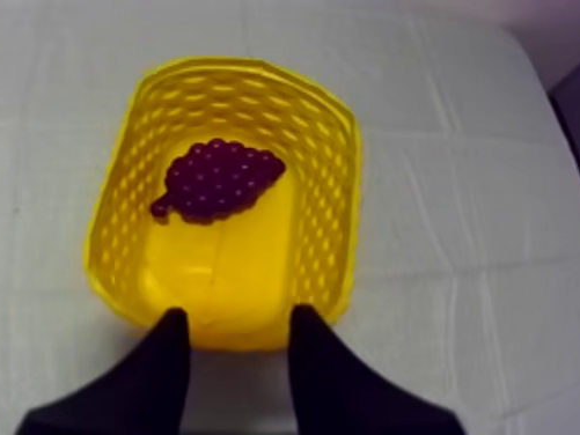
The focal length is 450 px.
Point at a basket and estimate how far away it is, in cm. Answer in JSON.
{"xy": [262, 262], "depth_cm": 38.5}
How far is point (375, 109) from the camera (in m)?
0.473
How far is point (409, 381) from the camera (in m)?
0.375
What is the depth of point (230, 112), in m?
0.388
